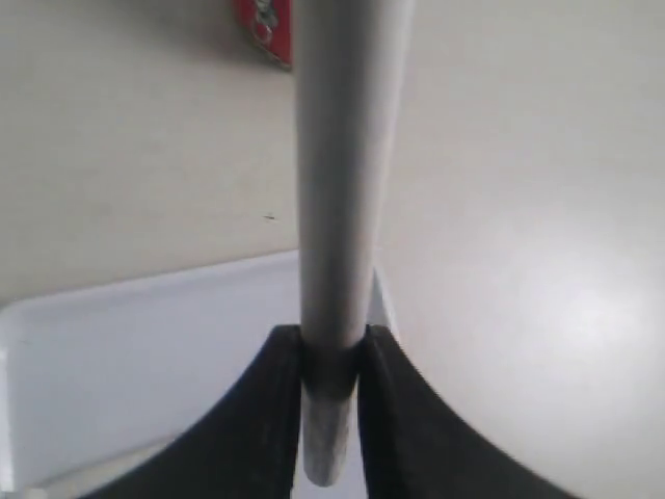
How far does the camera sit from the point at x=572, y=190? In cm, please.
52.2

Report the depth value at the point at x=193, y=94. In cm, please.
37.7

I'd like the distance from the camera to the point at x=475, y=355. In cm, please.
41.5

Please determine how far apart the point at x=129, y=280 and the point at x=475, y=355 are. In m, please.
0.269

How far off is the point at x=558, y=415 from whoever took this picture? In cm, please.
43.4

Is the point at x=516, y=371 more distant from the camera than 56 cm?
No

